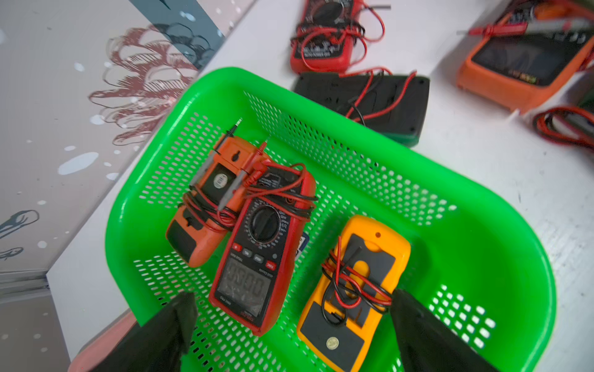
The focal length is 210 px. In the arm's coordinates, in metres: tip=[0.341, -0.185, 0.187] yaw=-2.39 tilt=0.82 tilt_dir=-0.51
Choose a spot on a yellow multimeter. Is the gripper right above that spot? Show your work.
Yellow multimeter: pixel (372, 251)
Where the gripper would land: (331, 273)
Offset right in the image ≈ 0.040 m
Offset up in the image ≈ 0.019 m
Image right, in the arm's axes = (cos(yaw), sin(yaw)) = (cos(-2.39), sin(-2.39)) = (-0.731, -0.683)
Image up, in the arm's axes = (-sin(yaw), cos(yaw)) = (0.683, -0.731)
Move = offset right × image right + offset up × image up = 0.040 × (-0.731, -0.683) + 0.019 × (0.683, -0.731) = (-0.016, -0.041) m
Target = tip + move = (0.341, -0.185) + (-0.016, -0.041) = (0.325, -0.226) m
Length of the move = √((-0.016)² + (-0.041)²) = 0.044 m
Lined up (within 0.02 m)? 0.044 ≥ 0.02, so no
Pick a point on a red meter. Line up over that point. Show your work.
Red meter: pixel (254, 273)
Where the gripper would land: (331, 273)
Offset right in the image ≈ -0.084 m
Offset up in the image ≈ -0.002 m
Image right, in the arm's axes = (cos(yaw), sin(yaw)) = (cos(-2.39), sin(-2.39)) = (-0.731, -0.683)
Image up, in the arm's axes = (-sin(yaw), cos(yaw)) = (0.683, -0.731)
Move = offset right × image right + offset up × image up = -0.084 × (-0.731, -0.683) + (-0.002) × (0.683, -0.731) = (0.060, 0.059) m
Target = tip + move = (0.341, -0.185) + (0.060, 0.059) = (0.401, -0.126) m
Length of the move = √(0.060² + 0.059²) = 0.084 m
Lined up before the move (within 0.02 m)? 0.084 ≥ 0.02, so no
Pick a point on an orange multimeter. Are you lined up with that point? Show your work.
Orange multimeter: pixel (514, 70)
Where the gripper would land: (331, 273)
Offset right in the image ≈ 0.187 m
Offset up in the image ≈ 0.175 m
Image right, in the arm's axes = (cos(yaw), sin(yaw)) = (cos(-2.39), sin(-2.39)) = (-0.731, -0.683)
Image up, in the arm's axes = (-sin(yaw), cos(yaw)) = (0.683, -0.731)
Move = offset right × image right + offset up × image up = 0.187 × (-0.731, -0.683) + 0.175 × (0.683, -0.731) = (-0.017, -0.256) m
Target = tip + move = (0.341, -0.185) + (-0.017, -0.256) = (0.324, -0.441) m
Length of the move = √((-0.017)² + (-0.256)²) = 0.257 m
Lined up (within 0.02 m)? 0.257 ≥ 0.02, so no
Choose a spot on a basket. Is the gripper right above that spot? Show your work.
Basket: pixel (479, 274)
Where the gripper would land: (331, 273)
Offset right in the image ≈ 0.117 m
Offset up in the image ≈ 0.003 m
Image right, in the arm's axes = (cos(yaw), sin(yaw)) = (cos(-2.39), sin(-2.39)) = (-0.731, -0.683)
Image up, in the arm's axes = (-sin(yaw), cos(yaw)) = (0.683, -0.731)
Move = offset right × image right + offset up × image up = 0.117 × (-0.731, -0.683) + 0.003 × (0.683, -0.731) = (-0.083, -0.082) m
Target = tip + move = (0.341, -0.185) + (-0.083, -0.082) = (0.258, -0.267) m
Length of the move = √((-0.083)² + (-0.082)²) = 0.117 m
Lined up (within 0.02 m)? 0.117 ≥ 0.02, so no
